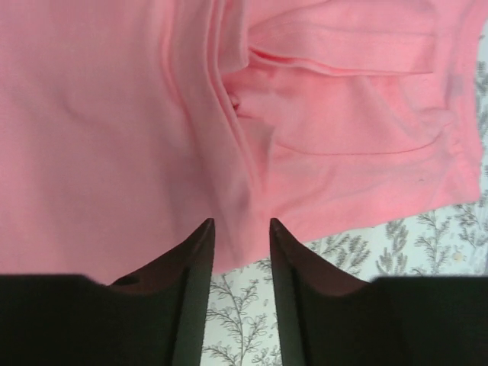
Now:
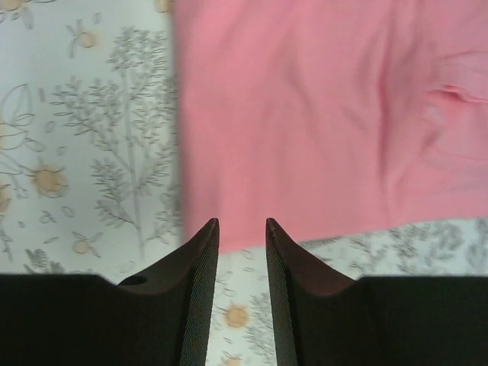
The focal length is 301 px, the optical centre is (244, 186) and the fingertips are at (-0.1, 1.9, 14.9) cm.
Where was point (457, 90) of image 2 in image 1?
[301, 62]
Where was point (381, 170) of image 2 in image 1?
[210, 195]
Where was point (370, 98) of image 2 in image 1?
[159, 94]
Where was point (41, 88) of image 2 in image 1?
out of view
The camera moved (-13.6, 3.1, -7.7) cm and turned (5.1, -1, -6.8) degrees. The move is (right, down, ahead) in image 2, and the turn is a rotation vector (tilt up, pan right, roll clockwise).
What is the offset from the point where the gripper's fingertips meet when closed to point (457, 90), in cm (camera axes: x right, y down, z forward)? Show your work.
In image 1: (301, 62)
Lens distortion: small
Without the rotation = (301, 62) rotated by (-5.1, 1, 6.8) degrees = (317, 99)
Shift in x = 317 - 457 = -140 px
Pixels from centre = 317 - 244 = 73 px
Depth = (focal length * move right - pixels from centre * move ahead) / shift = (301 * (-13.6) - 73 * (-7.7)) / (-140) = (-4093.6 - (-562.1)) / (-140) = -3531.5 / (-140) = 25.2 cm
Right of the camera: about 18.2 cm
Down from the camera: about -8.2 cm
From the fingertips = (right, down, depth) - fingertips = (18.2, -8.2, 25.2) - (-0.1, 1.9, 14.9) = (18.3, -10.1, 10.3) cm
If I closed now, would that point be between the fingertips? no
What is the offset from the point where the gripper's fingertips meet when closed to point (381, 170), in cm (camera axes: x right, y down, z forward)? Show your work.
In image 1: (210, 195)
Lens distortion: small
Without the rotation = (210, 195) rotated by (-5.1, 1, 6.8) degrees = (213, 218)
Shift in x = 213 - 381 = -168 px
Pixels from centre = 213 - 244 = -31 px
Depth = (focal length * move right - pixels from centre * move ahead) / shift = (301 * (-13.6) - (-31) * (-7.7)) / (-168) = (-4093.6 - 238.7) / (-168) = -4332.3 / (-168) = 25.8 cm
Right of the camera: about 11.9 cm
Down from the camera: about -1.4 cm
From the fingertips = (right, down, depth) - fingertips = (11.9, -1.4, 25.8) - (-0.1, 1.9, 14.9) = (12.0, -3.3, 10.9) cm
If I closed now, would that point be between the fingertips? no
